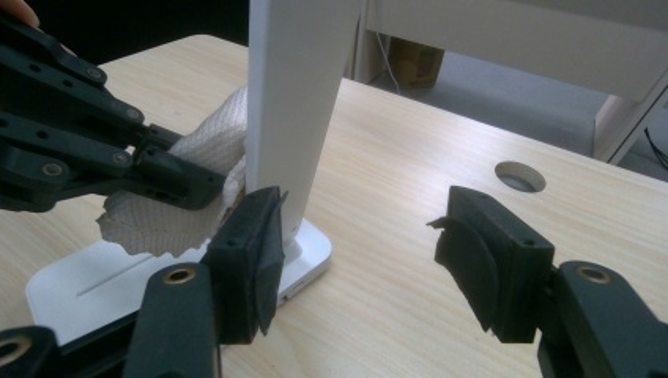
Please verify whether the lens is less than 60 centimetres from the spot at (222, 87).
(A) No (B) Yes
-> B
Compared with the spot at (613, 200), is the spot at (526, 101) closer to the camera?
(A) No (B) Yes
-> A
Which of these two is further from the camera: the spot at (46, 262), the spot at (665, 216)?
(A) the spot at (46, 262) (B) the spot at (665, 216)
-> B
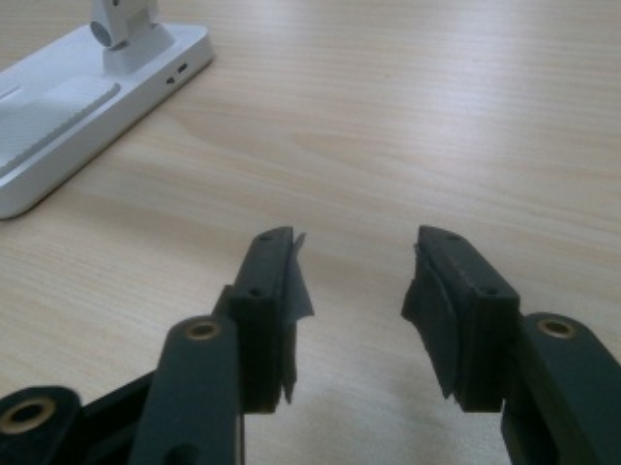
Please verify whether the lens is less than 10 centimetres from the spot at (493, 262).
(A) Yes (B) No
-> B
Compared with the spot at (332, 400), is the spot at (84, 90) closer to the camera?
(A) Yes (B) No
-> B
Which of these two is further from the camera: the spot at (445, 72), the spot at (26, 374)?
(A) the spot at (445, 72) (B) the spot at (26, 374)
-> A
